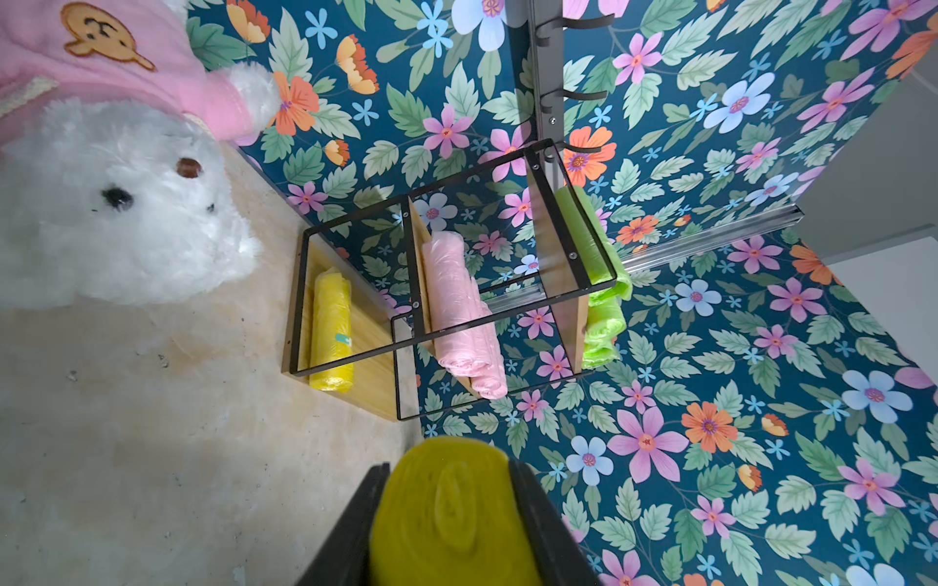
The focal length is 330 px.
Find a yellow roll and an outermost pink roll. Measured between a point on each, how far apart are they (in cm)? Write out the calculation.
Yellow roll: at (447, 530), depth ≈ 6.7 cm
Outermost pink roll: at (451, 289), depth ≈ 37.9 cm
Gap across the image ≈ 5.1 cm
Depth gap = 37.9 - 6.7 = 31.2 cm
Distance = sqrt(gap across the image^2 + depth gap^2) = sqrt(5.1^2 + 31.2^2) = 31.6 cm
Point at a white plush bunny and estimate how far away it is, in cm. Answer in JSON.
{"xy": [122, 222], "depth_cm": 18.3}
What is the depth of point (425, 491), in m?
0.074
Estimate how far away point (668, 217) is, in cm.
72.0
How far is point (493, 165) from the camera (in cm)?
43.8
